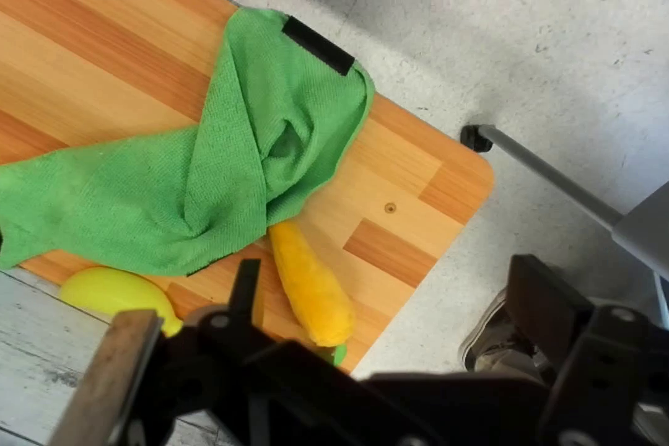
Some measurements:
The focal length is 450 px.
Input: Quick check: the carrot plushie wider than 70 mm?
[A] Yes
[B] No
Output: [B] No
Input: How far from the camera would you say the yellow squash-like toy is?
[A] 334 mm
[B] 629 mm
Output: [A] 334 mm
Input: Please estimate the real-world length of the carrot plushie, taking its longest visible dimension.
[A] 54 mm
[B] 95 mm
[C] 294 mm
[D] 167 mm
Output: [B] 95 mm
